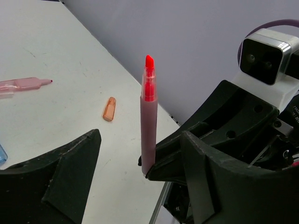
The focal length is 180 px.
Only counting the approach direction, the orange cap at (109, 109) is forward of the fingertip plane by 0.240 metres.
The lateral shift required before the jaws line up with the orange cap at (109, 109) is 0.095 metres to the left.
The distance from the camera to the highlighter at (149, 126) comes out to 0.124 metres.
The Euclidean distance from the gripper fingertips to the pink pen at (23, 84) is 0.341 metres.
